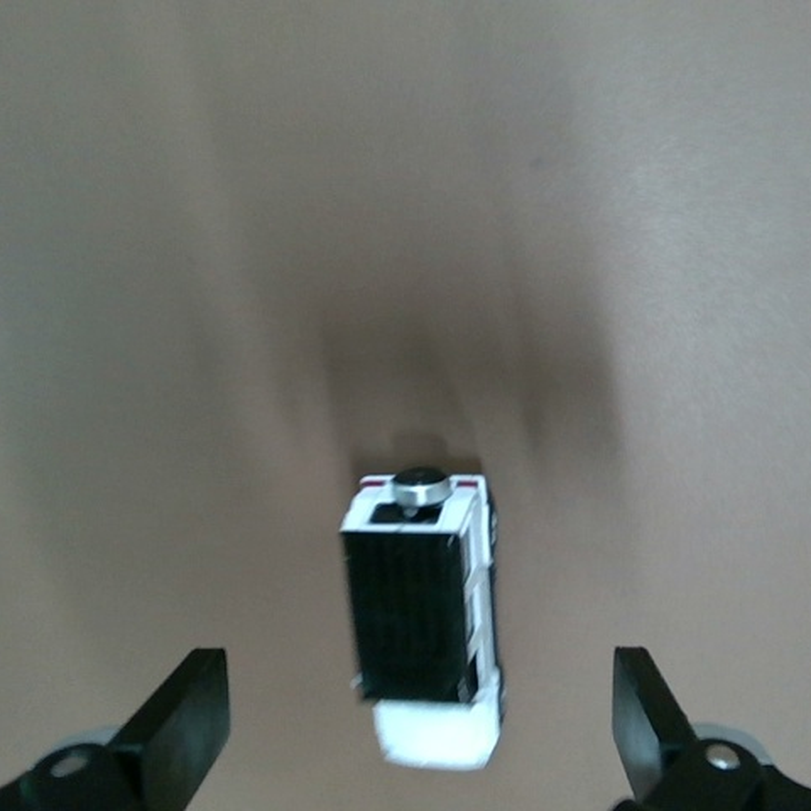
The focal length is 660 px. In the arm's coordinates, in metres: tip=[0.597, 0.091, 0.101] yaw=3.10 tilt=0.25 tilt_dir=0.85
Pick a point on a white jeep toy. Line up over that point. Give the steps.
White jeep toy: at (418, 527)
Where the gripper would land: (462, 543)
Error right in the picture ≈ -0.014 m
Error up in the picture ≈ 0.005 m
Picture right, in the arm's axes = (cos(yaw), sin(yaw)) = (cos(3.10), sin(3.10)) = (-0.999, 0.042)
Picture up, in the arm's axes = (-sin(yaw), cos(yaw)) = (-0.042, -0.999)
Move = error right × picture right + error up × picture up = -0.014 × (-0.999, 0.042) + 0.005 × (-0.042, -0.999) = (0.014, -0.006) m
New position = tip + move = (0.597, 0.091) + (0.014, -0.006) = (0.611, 0.085) m
Distance to move = √(0.014² + (-0.006)²) = 0.015 m
Already lined up (within 0.02 m)? 0.015 < 0.02, so yes
